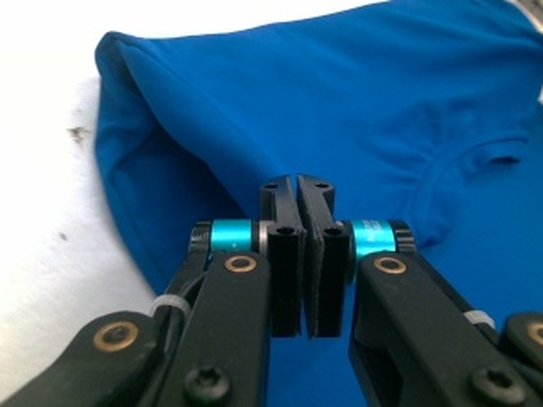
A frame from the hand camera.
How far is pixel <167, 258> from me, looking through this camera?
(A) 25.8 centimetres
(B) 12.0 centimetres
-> B
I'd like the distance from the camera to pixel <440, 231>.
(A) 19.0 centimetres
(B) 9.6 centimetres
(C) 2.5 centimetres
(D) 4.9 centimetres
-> A
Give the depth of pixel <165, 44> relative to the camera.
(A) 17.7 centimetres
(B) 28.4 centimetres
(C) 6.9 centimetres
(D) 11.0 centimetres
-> A
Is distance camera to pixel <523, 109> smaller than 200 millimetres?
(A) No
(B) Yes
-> A
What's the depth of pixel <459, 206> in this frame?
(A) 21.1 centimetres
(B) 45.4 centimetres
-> A
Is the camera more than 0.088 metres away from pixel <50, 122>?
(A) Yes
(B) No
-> A
